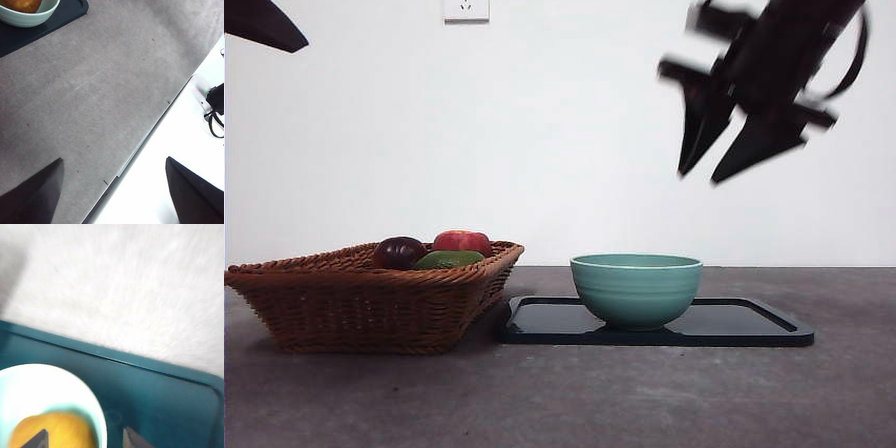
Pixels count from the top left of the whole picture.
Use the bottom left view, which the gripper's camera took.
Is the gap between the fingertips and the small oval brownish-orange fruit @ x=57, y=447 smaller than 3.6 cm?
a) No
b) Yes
a

